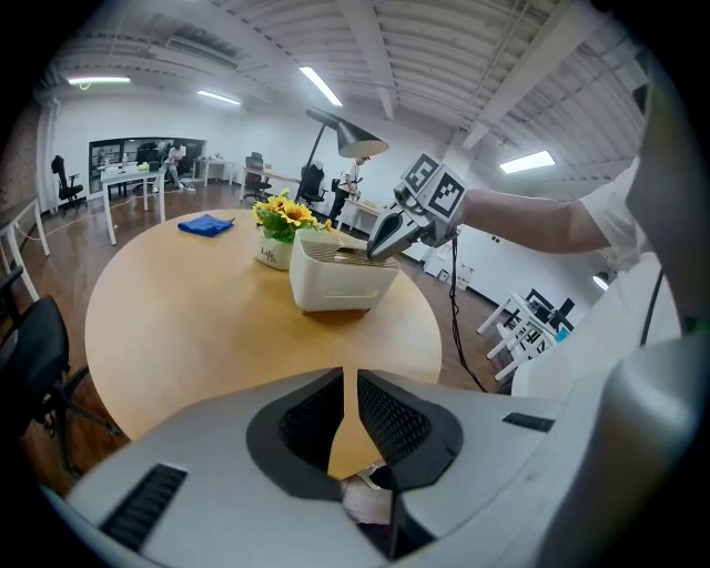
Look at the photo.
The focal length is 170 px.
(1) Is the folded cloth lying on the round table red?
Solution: No, the cloth is blue.
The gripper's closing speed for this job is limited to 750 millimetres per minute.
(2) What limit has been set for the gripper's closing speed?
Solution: The gripper's closing speed is limited to 750 millimetres per minute.
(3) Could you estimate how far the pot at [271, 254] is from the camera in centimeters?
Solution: 36 cm.
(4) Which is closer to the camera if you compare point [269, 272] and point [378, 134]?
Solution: Point [269, 272].
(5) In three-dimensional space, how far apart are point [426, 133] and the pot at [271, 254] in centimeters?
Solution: 380 cm.
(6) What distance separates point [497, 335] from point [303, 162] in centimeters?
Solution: 489 cm.
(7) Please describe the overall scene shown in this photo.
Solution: A fisheye view shows a round wooden table holding a white appliance resembling a toaster, a white pot of yellow flowers, a desk lamp and a cloth. A person's arm extends from the right with a second gripper bearing square black-and-white markers, held at the appliance. Behind the table is a bright office with desks, chairs and people in the background.
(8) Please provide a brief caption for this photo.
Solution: Wrist-camera view of an office tabletop task
